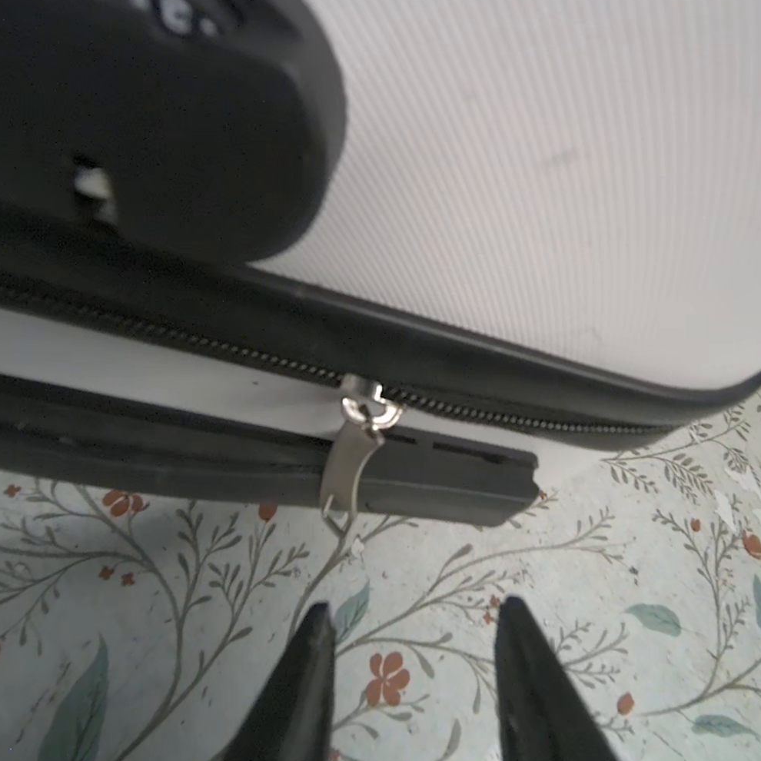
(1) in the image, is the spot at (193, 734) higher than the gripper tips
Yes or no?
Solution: No.
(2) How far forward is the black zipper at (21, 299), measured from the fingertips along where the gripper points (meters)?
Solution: 0.017 meters more.
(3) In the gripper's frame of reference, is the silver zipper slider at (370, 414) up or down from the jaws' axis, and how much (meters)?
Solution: Shift 0.031 meters up.
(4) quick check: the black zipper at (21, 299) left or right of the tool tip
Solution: left
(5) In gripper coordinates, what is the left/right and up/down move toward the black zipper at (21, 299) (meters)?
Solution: Shift 0.063 meters left and 0.054 meters up.
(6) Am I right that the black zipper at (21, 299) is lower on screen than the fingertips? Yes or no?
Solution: No.
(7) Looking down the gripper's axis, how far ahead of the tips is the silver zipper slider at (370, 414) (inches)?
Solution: Looks like 0.8 inches.
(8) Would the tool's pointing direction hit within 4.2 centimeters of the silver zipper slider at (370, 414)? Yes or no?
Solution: Yes.
